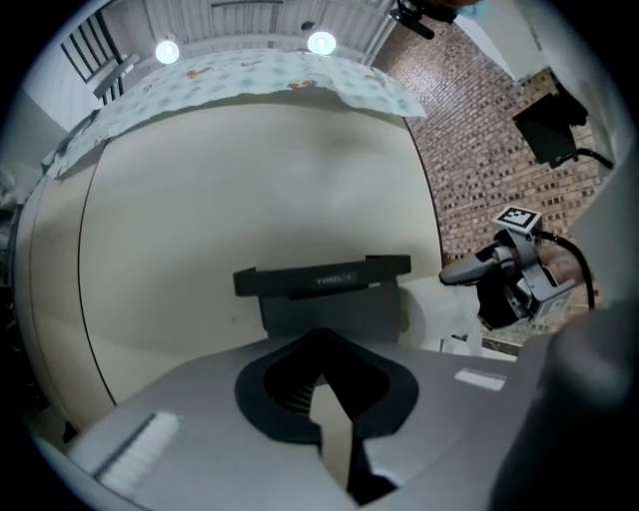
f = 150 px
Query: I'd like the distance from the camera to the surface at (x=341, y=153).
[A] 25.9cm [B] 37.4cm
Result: A
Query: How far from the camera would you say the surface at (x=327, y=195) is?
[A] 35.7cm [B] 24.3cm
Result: B
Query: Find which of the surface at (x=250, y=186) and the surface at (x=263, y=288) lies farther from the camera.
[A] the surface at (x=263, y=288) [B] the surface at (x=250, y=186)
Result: B
